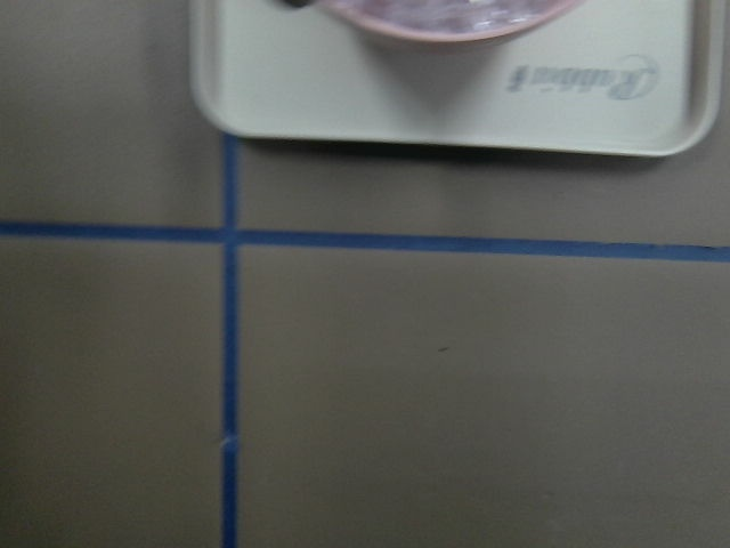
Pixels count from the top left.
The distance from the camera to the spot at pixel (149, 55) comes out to 33.3 centimeters.
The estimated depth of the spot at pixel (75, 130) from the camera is 33.8 centimeters.
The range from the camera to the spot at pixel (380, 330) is 33.9 centimeters.
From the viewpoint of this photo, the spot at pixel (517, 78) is 32.4 centimeters away.
